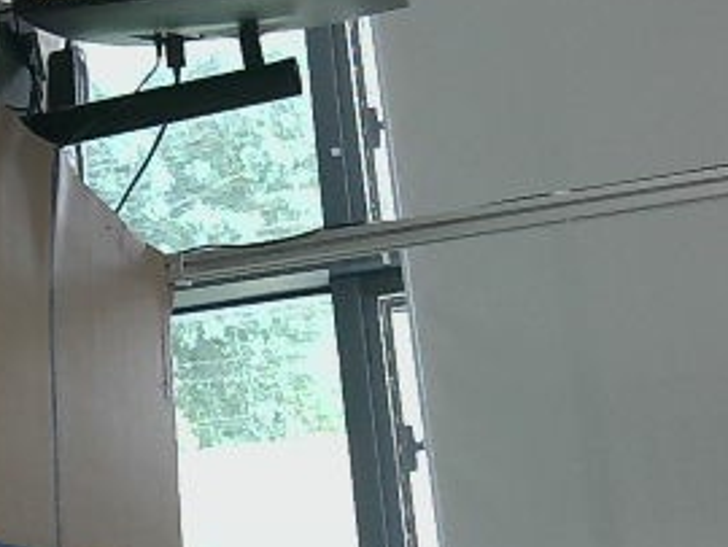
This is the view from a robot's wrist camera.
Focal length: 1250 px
> How much more distant from the viewpoint is pixel <637, 524> than pixel <6, 260>?
(1) 2.55 m
(2) 1.42 m
2
> Between pixel <637, 524> and pixel <6, 260>, how far is it?
(1) 1.71 m
(2) 1.08 m
1
> What distance separates pixel <597, 542> from the camera?
(1) 2.47 m
(2) 4.73 m
(3) 0.67 m
(4) 1.29 m
1
> 0.46 m — is pixel <12, 257> closer than that to the camera?
(1) No
(2) Yes
1
